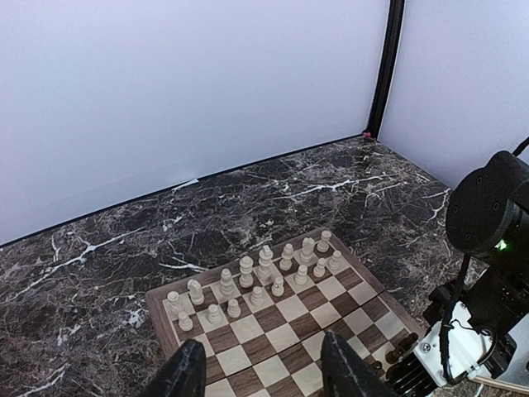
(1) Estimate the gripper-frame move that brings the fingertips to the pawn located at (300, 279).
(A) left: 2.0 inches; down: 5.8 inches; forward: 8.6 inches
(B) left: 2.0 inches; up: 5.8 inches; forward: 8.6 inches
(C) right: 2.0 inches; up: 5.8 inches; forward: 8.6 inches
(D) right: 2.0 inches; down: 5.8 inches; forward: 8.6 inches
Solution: (D)
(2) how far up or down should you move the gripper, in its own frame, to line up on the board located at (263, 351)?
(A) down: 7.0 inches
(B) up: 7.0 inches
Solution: (A)
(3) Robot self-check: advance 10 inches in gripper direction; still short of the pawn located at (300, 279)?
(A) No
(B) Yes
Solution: (A)
